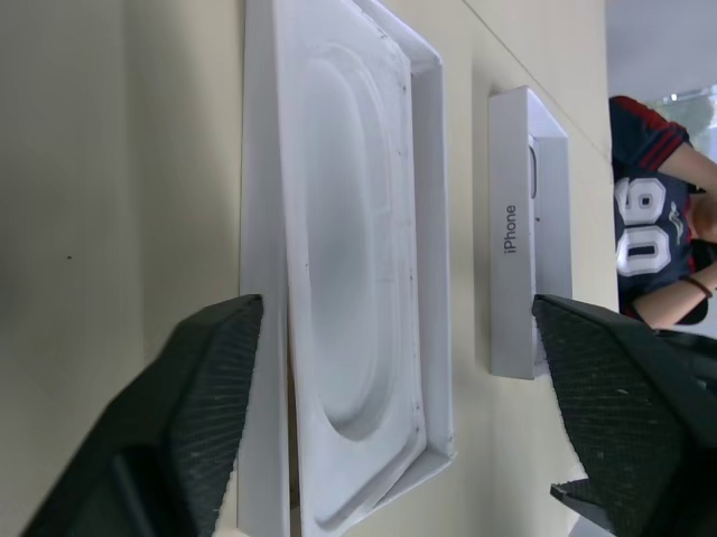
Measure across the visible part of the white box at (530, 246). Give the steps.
Actual size ≈ 18.1 cm
Opposite edges: (528, 88), (532, 378)
Size in the image = sqrt((532 - 528)^2 + (378 - 88)^2) = 290 px
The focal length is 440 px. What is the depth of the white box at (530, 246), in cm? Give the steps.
Depth = focal length * actual size / size in the image = 440 * 18.1 / 290 = 27.5 cm
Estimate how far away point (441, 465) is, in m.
0.19
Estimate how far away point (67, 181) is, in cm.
9.5
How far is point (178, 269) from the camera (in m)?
0.11
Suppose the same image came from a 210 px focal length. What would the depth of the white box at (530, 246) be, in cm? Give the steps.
Depth = focal length * actual size / size in the image = 210 * 18.1 / 290 = 13.1 cm
